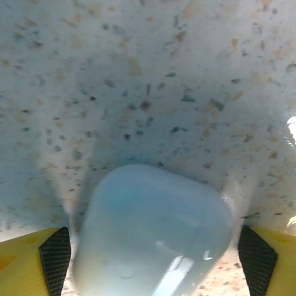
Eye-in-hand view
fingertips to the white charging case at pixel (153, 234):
0.018 meters
